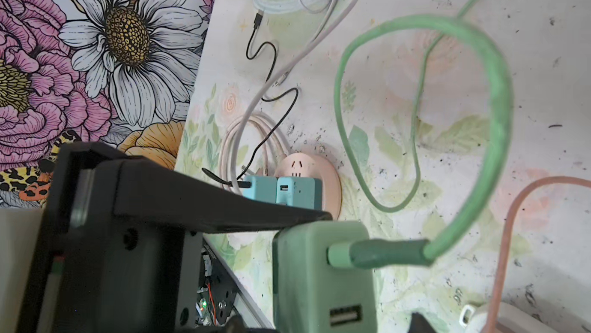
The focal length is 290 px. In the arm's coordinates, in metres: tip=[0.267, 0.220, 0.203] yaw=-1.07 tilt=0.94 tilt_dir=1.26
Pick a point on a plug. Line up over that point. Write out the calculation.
Plug: at (323, 297)
Going straight down, the gripper lands at: (322, 330)
Offset right in the picture ≈ 0.002 m
Offset up in the picture ≈ 0.010 m
Picture right, in the arm's axes = (cos(yaw), sin(yaw)) = (cos(-1.07), sin(-1.07)) = (0.480, -0.877)
Picture up, in the arm's axes = (-sin(yaw), cos(yaw)) = (0.877, 0.480)
Move = offset right × picture right + offset up × picture up = 0.002 × (0.480, -0.877) + 0.010 × (0.877, 0.480) = (0.010, 0.003) m
Goal = tip + move = (0.267, 0.220) + (0.010, 0.003) = (0.277, 0.223) m
Distance to move = √(0.010² + 0.003²) = 0.010 m
Lined up before moving (within 0.02 m)? 0.010 < 0.02, so yes
